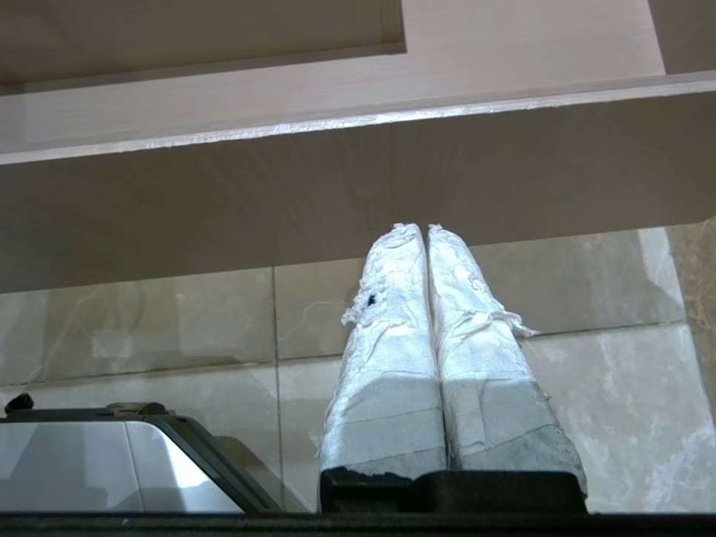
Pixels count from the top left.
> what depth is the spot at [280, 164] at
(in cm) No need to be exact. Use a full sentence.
The depth of the spot at [280, 164] is 28 cm.
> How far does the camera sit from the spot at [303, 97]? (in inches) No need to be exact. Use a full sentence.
The depth of the spot at [303, 97] is 19 in.
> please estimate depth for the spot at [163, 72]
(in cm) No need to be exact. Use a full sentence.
Looking through the camera, the spot at [163, 72] is about 49 cm away.
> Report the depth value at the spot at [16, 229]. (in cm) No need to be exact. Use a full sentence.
The spot at [16, 229] has a depth from the camera of 34 cm.
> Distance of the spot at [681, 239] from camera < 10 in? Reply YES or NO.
NO
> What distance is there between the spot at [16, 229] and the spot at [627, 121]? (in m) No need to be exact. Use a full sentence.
The 3D distance between the spot at [16, 229] and the spot at [627, 121] comes to 0.40 m.
